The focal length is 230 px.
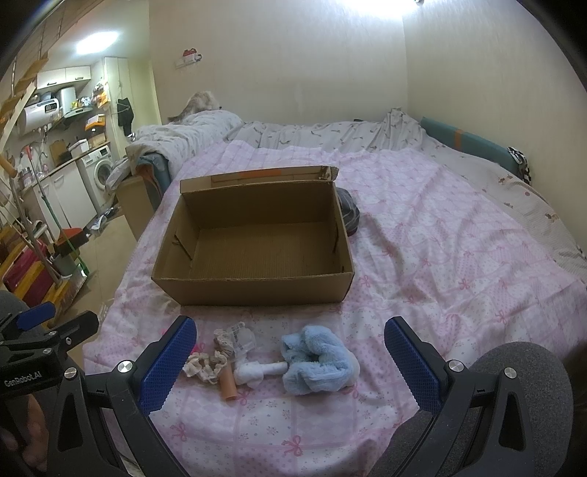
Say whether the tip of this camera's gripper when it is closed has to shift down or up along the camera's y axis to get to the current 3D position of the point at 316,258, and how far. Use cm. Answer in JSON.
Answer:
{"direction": "up", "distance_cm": 2.9}

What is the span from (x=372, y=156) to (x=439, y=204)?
0.491 m

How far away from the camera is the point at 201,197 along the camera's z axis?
38.6 centimetres

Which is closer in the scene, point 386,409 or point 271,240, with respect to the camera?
point 386,409

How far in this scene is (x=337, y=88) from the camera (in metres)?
1.385

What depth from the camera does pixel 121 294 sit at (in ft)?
1.289

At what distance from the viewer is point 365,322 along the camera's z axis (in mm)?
287

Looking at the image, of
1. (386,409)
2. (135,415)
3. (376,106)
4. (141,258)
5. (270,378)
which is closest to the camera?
(135,415)

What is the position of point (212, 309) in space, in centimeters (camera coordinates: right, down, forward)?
(-12.5, 8.7, 33.3)

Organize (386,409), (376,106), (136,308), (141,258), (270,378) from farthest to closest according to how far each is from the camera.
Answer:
(376,106) → (141,258) → (136,308) → (270,378) → (386,409)

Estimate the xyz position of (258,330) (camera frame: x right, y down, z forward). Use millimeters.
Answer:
(-45, 105, 299)

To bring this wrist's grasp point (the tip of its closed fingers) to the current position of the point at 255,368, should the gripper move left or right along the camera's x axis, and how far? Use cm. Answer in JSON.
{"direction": "left", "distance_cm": 4.4}

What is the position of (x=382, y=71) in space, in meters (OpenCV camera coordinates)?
(0.734, -1.477, 1.262)

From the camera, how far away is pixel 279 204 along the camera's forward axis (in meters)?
0.412

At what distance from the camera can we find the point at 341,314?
1.026 feet

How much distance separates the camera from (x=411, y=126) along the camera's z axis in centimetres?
124.9

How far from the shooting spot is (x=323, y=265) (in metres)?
0.391

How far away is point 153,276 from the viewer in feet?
0.919

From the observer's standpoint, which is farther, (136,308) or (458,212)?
(458,212)

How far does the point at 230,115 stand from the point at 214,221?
44.78 inches

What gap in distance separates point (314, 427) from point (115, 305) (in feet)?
1.390

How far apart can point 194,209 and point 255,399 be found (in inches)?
13.77

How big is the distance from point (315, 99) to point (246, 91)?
21.27 inches

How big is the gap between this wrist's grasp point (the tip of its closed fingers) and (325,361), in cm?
11.9

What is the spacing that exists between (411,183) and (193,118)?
1.210 meters

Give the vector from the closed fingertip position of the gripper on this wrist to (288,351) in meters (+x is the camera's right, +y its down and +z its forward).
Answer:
(-0.005, 0.077, 0.118)

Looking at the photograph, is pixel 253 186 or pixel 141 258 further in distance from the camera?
pixel 141 258
